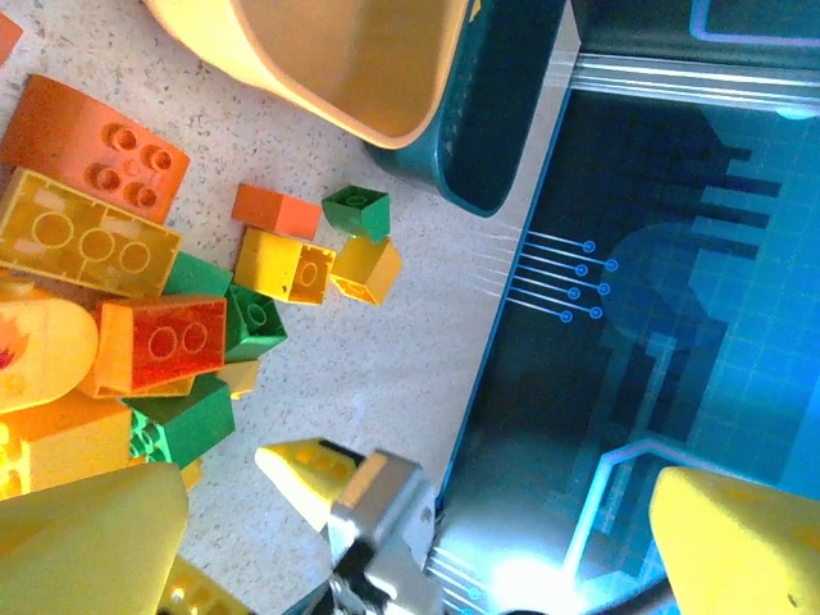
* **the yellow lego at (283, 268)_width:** 1.2 in
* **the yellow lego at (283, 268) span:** 1.9 in
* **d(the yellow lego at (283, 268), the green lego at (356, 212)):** 3.0 in
